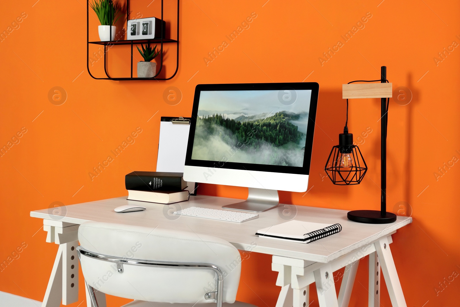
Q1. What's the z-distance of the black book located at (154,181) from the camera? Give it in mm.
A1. Approximately 2583 mm

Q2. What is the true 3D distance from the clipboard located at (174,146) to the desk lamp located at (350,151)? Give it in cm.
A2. Approximately 82.0 cm

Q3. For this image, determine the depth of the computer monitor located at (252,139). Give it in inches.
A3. Approximately 96.5 in

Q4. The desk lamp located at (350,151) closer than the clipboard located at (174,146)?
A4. Yes

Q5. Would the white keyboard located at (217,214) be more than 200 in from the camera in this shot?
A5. No

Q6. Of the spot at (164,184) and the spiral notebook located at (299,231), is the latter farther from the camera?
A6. No

